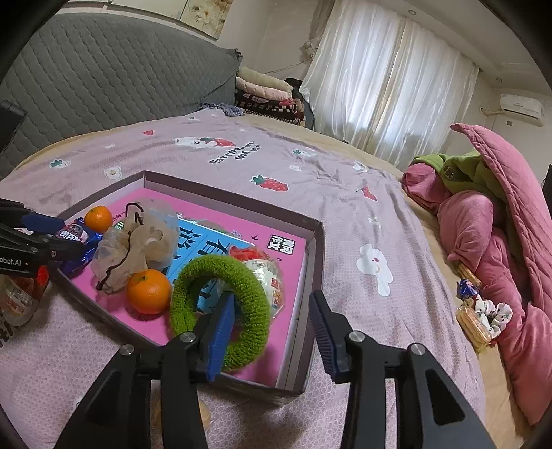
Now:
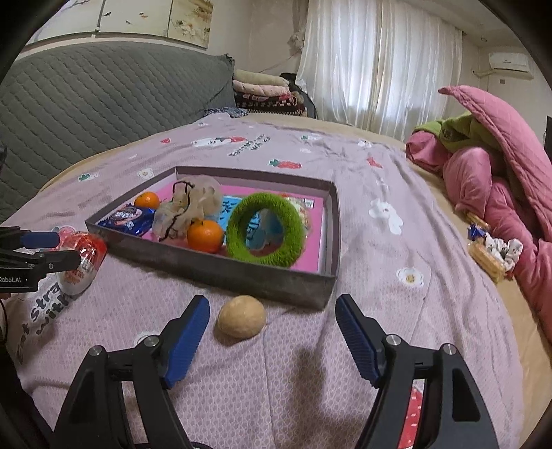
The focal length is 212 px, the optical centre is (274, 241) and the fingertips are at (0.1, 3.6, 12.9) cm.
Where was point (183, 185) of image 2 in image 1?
[136, 210]
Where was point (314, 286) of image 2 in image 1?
[272, 394]
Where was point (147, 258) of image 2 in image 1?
[85, 306]
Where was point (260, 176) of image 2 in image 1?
[236, 200]
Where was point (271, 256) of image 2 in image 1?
[222, 353]
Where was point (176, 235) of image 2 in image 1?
[111, 290]
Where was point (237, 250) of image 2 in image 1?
[183, 324]
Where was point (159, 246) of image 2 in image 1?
[91, 302]
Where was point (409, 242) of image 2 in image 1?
[397, 308]
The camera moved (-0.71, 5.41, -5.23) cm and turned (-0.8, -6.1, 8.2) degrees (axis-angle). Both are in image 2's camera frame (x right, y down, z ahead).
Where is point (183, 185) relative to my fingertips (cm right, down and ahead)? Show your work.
Match in image 1: (136, 210)
Lens distortion: too large to triangulate
Estimated depth ≈ 23.5 cm
Right of the camera ≈ -11.0 cm
Down from the camera ≈ -6.8 cm
Offset = (right, down, depth) - fingertips = (-11.0, -6.8, 23.5) - (0.1, 3.6, 12.9) = (-11.1, -10.4, 10.6) cm
Between the fingers? no
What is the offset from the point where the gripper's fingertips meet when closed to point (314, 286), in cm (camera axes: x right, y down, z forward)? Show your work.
Match in image 1: (272, 394)
Lens distortion: too large to triangulate
Estimated depth ≈ 15.3 cm
Right of the camera = (x - centre x) × depth / focal length = (314 - 274) × 15.3 / 212 = 2.9 cm
Down from the camera = (y - centre y) × depth / focal length = (286 - 241) × 15.3 / 212 = 3.2 cm
Offset = (right, down, depth) - fingertips = (2.9, 3.2, 15.3) - (0.1, 3.6, 12.9) = (2.8, -0.4, 2.4) cm
Between the fingers? no
